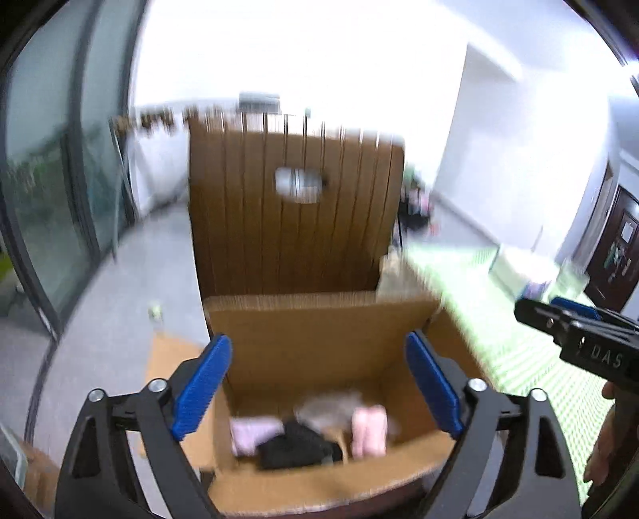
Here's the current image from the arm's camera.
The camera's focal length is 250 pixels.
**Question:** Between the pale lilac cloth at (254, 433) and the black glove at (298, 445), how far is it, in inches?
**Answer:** ~2.6 in

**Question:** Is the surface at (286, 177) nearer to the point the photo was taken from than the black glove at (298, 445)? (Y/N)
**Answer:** N.

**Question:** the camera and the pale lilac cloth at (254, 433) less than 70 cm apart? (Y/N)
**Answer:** Y.

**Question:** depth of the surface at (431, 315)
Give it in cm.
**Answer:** About 31.9 cm.

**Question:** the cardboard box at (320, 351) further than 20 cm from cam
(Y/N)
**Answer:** Y.

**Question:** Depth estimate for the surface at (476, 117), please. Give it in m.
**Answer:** The depth is 2.530 m.

